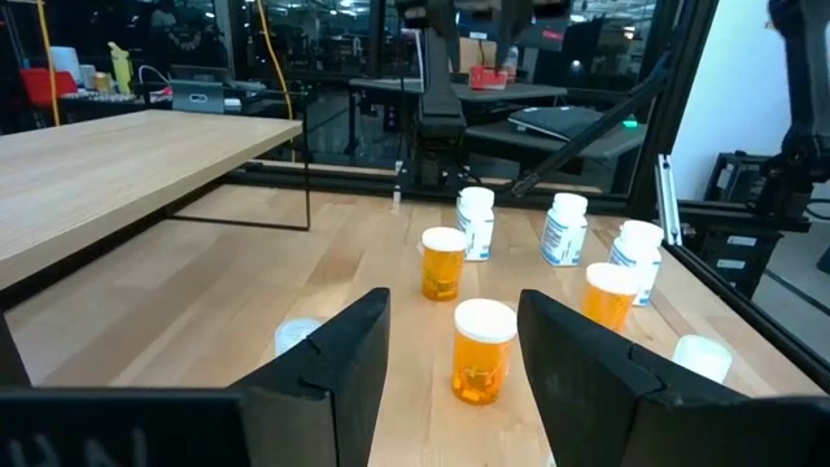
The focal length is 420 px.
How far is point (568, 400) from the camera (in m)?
0.077
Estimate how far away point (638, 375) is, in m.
0.062
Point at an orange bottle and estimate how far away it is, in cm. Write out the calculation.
Position in the image: (483, 350)
Opposite edges: (482, 404), (486, 299)
Apparent span = sqrt((486 - 482)^2 + (404 - 299)^2) = 105 px
Real span: about 7.7 cm
Distance from the camera = focal length * real span / apparent span = 420 * 7.7 / 105 = 30.8 cm
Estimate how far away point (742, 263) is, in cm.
74.0
